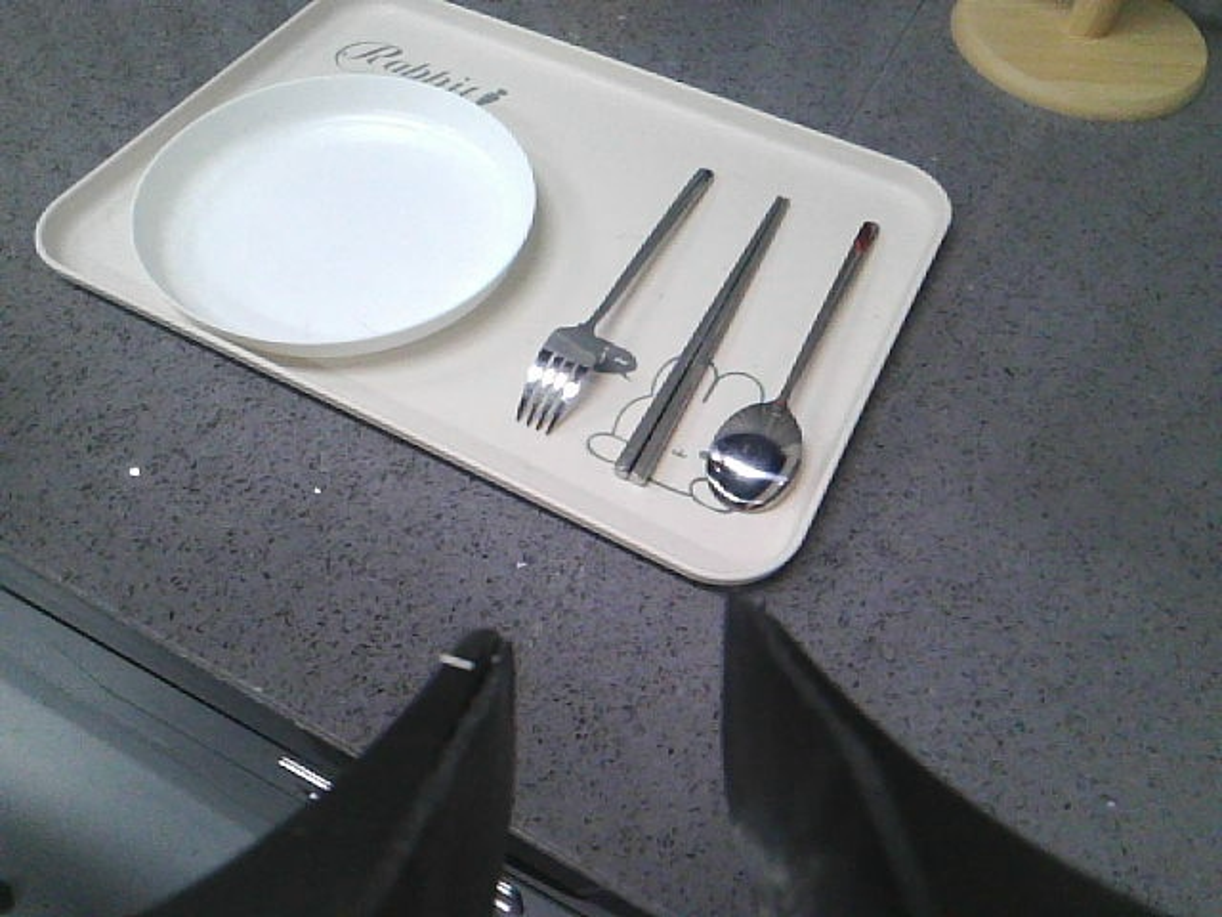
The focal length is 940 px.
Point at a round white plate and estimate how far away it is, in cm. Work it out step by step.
Location: (335, 209)
Endpoints: (132, 216), (531, 216)
Apparent size = 531 − 132 = 399 px
Actual size ≈ 18.3 cm
Depth = focal length × actual size ÷ apparent size = 940 × 18.3 ÷ 399 = 43.1 cm
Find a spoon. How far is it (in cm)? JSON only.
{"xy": [783, 390], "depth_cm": 40.7}
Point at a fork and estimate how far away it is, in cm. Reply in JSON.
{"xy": [571, 350], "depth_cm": 41.2}
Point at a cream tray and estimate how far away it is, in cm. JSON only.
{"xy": [573, 117], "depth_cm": 51.2}
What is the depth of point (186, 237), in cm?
44.3
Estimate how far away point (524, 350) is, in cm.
41.9
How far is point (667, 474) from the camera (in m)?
0.385
